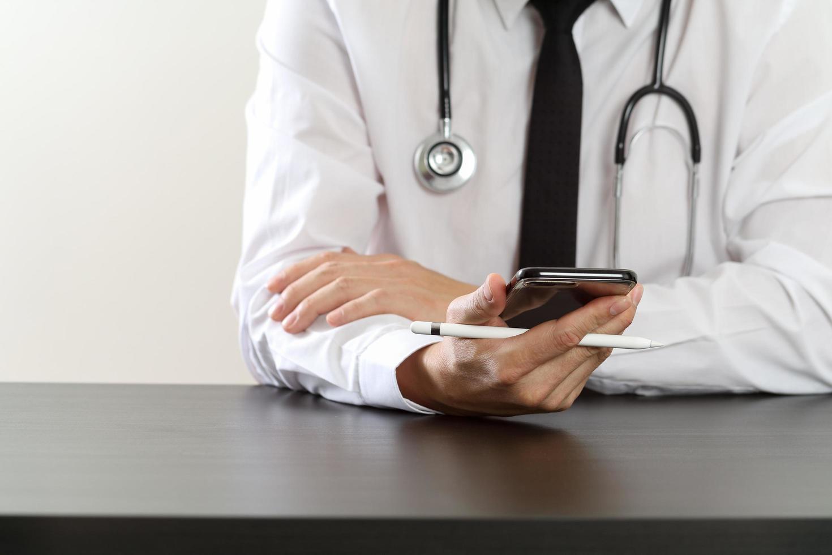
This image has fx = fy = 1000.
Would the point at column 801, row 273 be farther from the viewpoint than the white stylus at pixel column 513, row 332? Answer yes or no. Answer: Yes
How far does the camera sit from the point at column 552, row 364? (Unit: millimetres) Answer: 699 mm
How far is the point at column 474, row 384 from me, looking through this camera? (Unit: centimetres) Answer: 72.2 cm
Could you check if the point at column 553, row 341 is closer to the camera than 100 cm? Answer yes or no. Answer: Yes
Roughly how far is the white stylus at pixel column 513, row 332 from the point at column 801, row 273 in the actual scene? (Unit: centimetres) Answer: 44.6 cm
